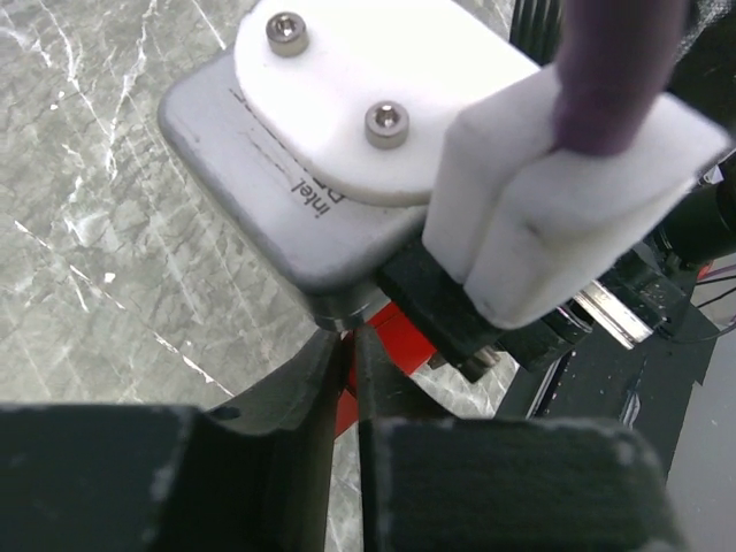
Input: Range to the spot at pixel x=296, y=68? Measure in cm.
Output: about 5.8 cm
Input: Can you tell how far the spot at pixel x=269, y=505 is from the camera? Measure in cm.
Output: about 6.3 cm
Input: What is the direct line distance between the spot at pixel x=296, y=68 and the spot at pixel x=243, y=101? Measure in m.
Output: about 0.009 m
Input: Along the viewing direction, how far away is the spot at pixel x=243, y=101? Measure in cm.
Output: about 6.1 cm
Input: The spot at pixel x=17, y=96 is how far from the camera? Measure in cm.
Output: about 28.2 cm
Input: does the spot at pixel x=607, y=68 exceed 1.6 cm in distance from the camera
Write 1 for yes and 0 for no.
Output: 1
